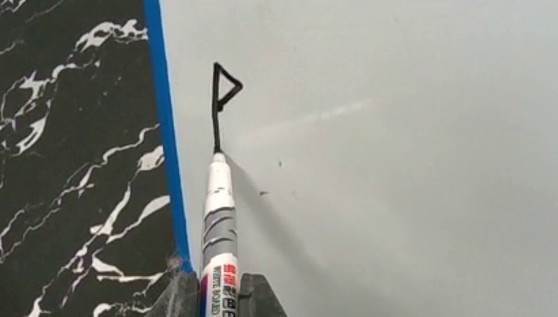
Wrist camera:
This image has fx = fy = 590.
proximity winner the spot at pixel column 11, row 289 vs the spot at pixel column 209, row 128: spot at pixel column 209, row 128
the spot at pixel column 156, row 67 camera range (centimeters): 20.3
the spot at pixel column 462, row 180 camera distance (centimeters): 17.7
the spot at pixel column 323, row 255 depth (centimeters): 21.4
depth to the spot at pixel column 117, row 252 (centimeters): 30.0
the spot at pixel column 524, row 199 depth (from camera) (centimeters): 17.2
the spot at pixel column 117, row 252–the spot at pixel column 462, row 180 distance (centimeters): 19.0
